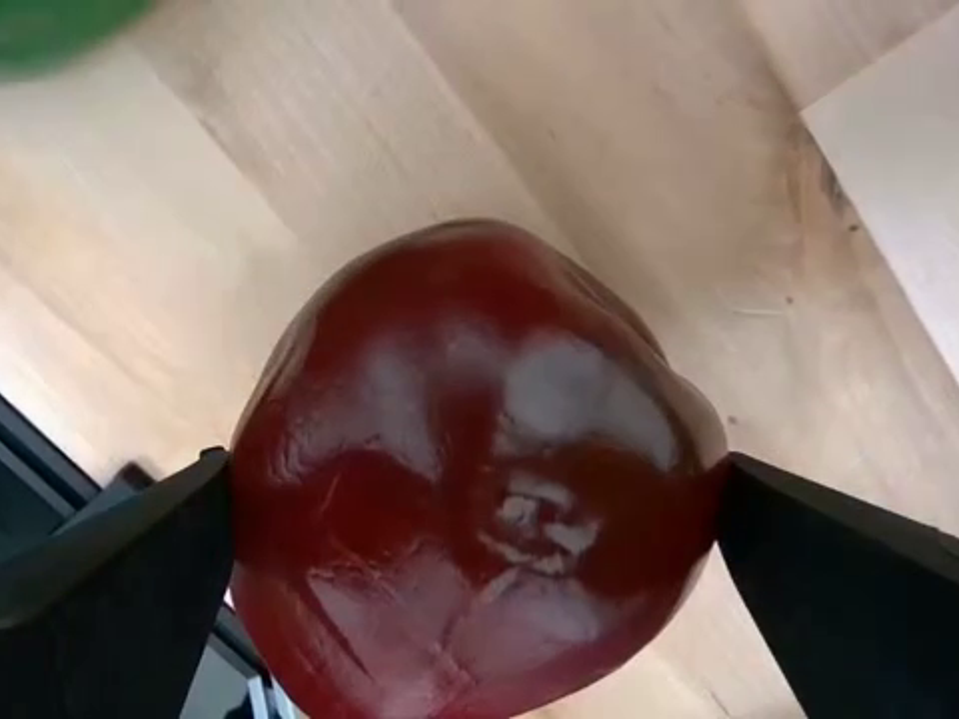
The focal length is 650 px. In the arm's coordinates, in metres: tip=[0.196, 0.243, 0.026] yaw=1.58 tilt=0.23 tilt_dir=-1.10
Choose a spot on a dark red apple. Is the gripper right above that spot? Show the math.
Dark red apple: at (476, 480)
Where the gripper would land: (488, 471)
Offset right in the image ~ 0.001 m
Offset up in the image ~ 0.016 m
Image right, in the arm's axes = (cos(yaw), sin(yaw)) = (cos(1.58), sin(1.58)) = (-0.009, 1.000)
Image up, in the arm's axes = (-sin(yaw), cos(yaw)) = (-1.000, -0.009)
Move = offset right * image right + offset up * image up = 0.001 * (-0.009, 1.000) + 0.016 * (-1.000, -0.009) = (-0.016, 0.001) m
New position = tip + move = (0.196, 0.243) + (-0.016, 0.001) = (0.180, 0.244) m
Length of the move = sqrt((-0.016)**2 + 0.001**2) = 0.016 m
Lined up (within 0.02 m)? 0.016 < 0.02, so yes
